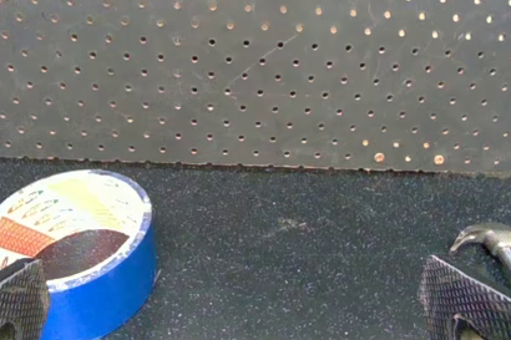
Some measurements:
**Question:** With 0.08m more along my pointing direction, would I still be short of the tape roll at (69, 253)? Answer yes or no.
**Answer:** Yes.

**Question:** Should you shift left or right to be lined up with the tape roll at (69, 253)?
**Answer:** The tape roll at (69, 253) lies to the gripper's left.

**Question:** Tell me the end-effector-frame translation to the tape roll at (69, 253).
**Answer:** In the gripper frame, the offset from the fingertips to the tape roll at (69, 253) is 0.110m left, 0.118m down and 0.123m forward.

